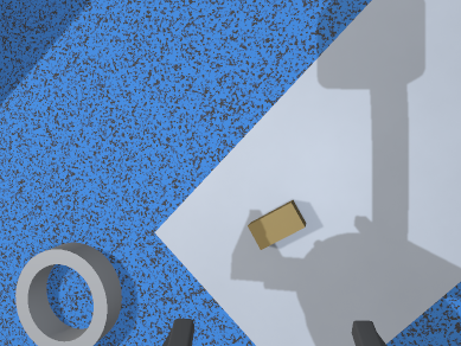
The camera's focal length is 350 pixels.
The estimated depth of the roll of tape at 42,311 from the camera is 36 centimetres.
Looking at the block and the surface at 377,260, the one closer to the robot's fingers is the block.
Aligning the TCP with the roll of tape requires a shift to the left.
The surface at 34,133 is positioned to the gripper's left.
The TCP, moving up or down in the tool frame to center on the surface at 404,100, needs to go 5 centimetres up.
